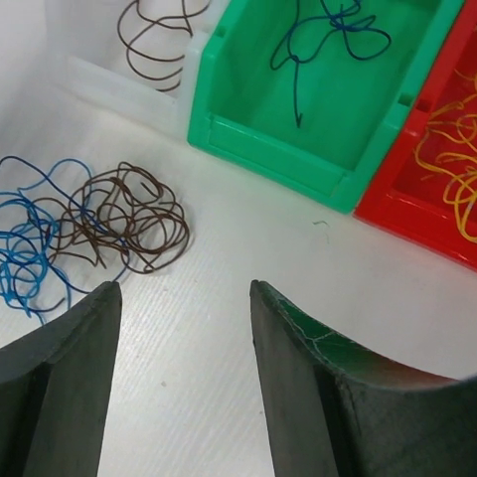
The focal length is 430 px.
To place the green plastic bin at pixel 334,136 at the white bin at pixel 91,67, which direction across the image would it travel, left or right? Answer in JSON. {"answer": "left"}
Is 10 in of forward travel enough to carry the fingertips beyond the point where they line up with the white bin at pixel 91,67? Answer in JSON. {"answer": true}
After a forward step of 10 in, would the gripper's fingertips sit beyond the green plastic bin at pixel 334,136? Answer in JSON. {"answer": true}
